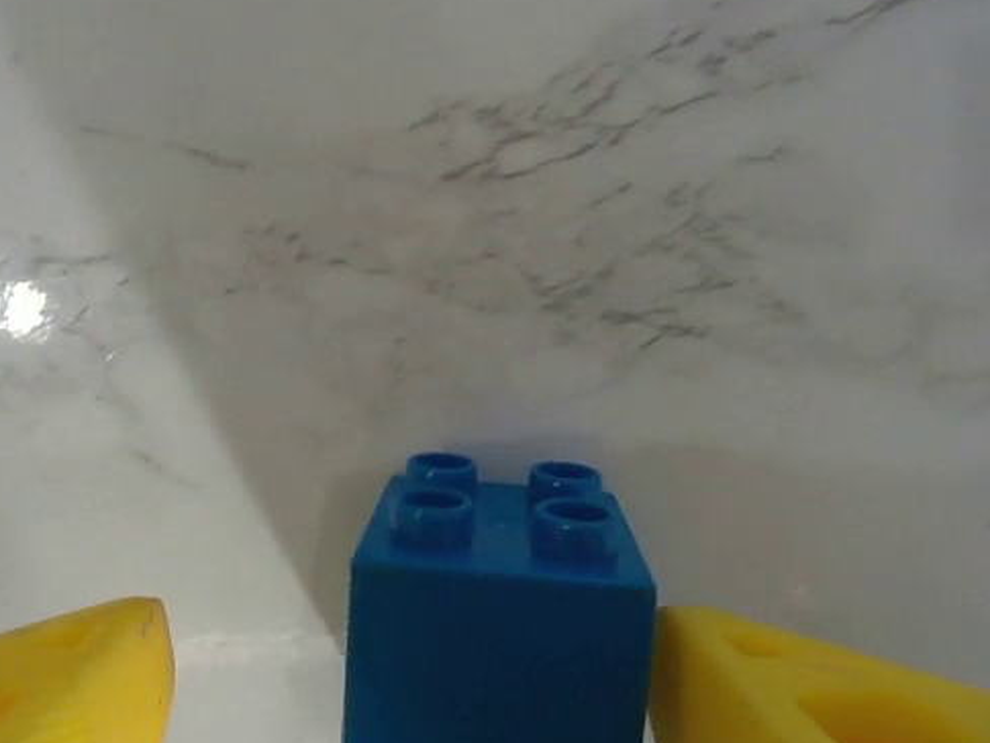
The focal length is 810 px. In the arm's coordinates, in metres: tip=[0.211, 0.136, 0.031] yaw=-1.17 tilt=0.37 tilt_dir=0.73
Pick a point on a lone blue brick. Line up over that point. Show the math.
Lone blue brick: at (499, 656)
Spot straight below the gripper: (411, 645)
Error right in the image: about 0.011 m
Error up in the image: about 0.003 m
Image right, in the arm's axes = (cos(yaw), sin(yaw)) = (cos(-1.17), sin(-1.17)) = (0.390, -0.921)
Image up, in the arm's axes = (-sin(yaw), cos(yaw)) = (0.921, 0.390)
Move = error right * image right + error up * image up = 0.011 * (0.390, -0.921) + 0.003 * (0.921, 0.390) = (0.007, -0.009) m
New position = tip + move = (0.211, 0.136) + (0.007, -0.009) = (0.218, 0.127) m
Distance to move = sqrt(0.007^2 + (-0.009)^2) = 0.011 m
Lined up before the move (within 0.02 m)? 0.011 < 0.02, so yes
